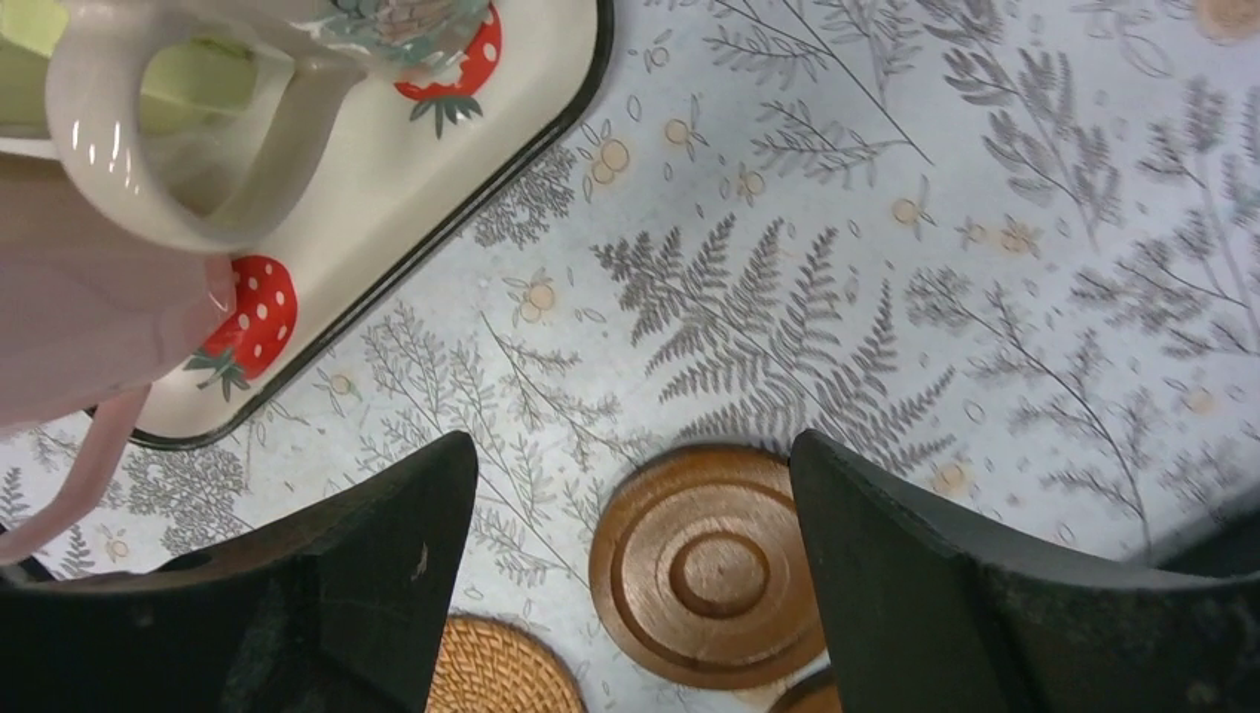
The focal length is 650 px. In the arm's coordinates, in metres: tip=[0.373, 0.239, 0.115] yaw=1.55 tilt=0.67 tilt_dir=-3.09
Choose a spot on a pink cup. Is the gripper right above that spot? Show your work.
Pink cup: pixel (116, 303)
Going straight down, the gripper lands at: (652, 355)
Offset right in the picture ≈ -0.158 m
Offset up in the picture ≈ 0.030 m
Picture right, in the arm's axes = (cos(yaw), sin(yaw)) = (cos(1.55), sin(1.55)) = (0.021, 1.000)
Picture up, in the arm's axes = (-sin(yaw), cos(yaw)) = (-1.000, 0.021)
Move = offset right × picture right + offset up × picture up = -0.158 × (0.021, 1.000) + 0.030 × (-1.000, 0.021) = (-0.033, -0.157) m
New position = tip + move = (0.373, 0.239) + (-0.033, -0.157) = (0.340, 0.082) m
Distance to move = √((-0.033)² + (-0.157)²) = 0.160 m
Lined up (within 0.02 m)? 0.160 ≥ 0.02, so no
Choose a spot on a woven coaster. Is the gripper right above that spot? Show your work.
Woven coaster: pixel (501, 675)
Going straight down, the gripper lands at: (652, 355)
Offset right in the picture ≈ -0.069 m
Offset up in the picture ≈ -0.146 m
Picture right, in the arm's axes = (cos(yaw), sin(yaw)) = (cos(1.55), sin(1.55)) = (0.021, 1.000)
Picture up, in the arm's axes = (-sin(yaw), cos(yaw)) = (-1.000, 0.021)
Move = offset right × picture right + offset up × picture up = -0.069 × (0.021, 1.000) + (-0.146) × (-1.000, 0.021) = (0.145, -0.072) m
New position = tip + move = (0.373, 0.239) + (0.145, -0.072) = (0.518, 0.167) m
Distance to move = √(0.145² + (-0.072)²) = 0.162 m
Lined up (within 0.02 m)? 0.162 ≥ 0.02, so no
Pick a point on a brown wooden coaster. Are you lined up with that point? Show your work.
Brown wooden coaster: pixel (702, 587)
Going straight down, the gripper lands at: (652, 355)
Offset right in the picture ≈ 0.021 m
Offset up in the picture ≈ -0.099 m
Picture right, in the arm's axes = (cos(yaw), sin(yaw)) = (cos(1.55), sin(1.55)) = (0.021, 1.000)
Picture up, in the arm's axes = (-sin(yaw), cos(yaw)) = (-1.000, 0.021)
Move = offset right × picture right + offset up × picture up = 0.021 × (0.021, 1.000) + (-0.099) × (-1.000, 0.021) = (0.099, 0.019) m
New position = tip + move = (0.373, 0.239) + (0.099, 0.019) = (0.472, 0.258) m
Distance to move = √(0.099² + 0.019²) = 0.101 m
Lined up (within 0.02 m)? 0.101 ≥ 0.02, so no
